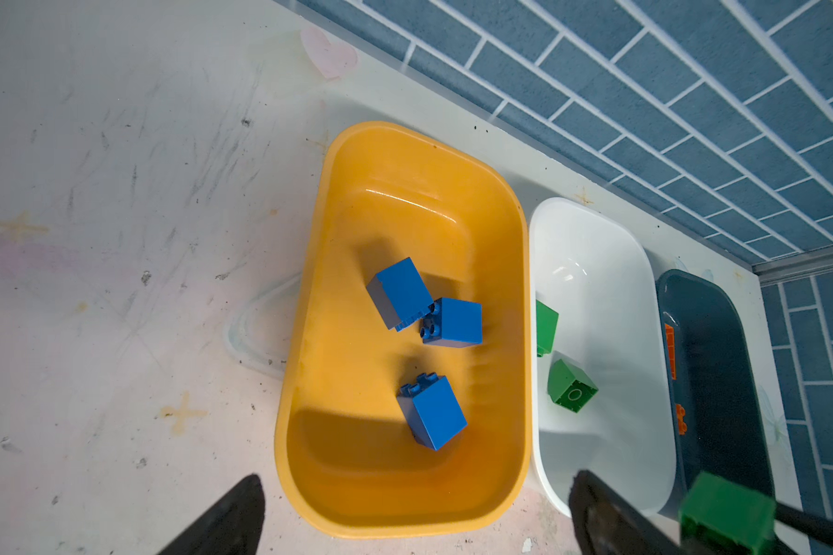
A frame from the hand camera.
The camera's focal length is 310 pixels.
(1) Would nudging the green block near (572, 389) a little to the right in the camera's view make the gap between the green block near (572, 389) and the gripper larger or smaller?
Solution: Larger
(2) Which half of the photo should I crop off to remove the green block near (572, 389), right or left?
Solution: Right
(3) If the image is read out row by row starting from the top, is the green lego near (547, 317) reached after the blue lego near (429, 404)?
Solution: No
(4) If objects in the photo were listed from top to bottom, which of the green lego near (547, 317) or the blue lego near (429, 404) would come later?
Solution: The blue lego
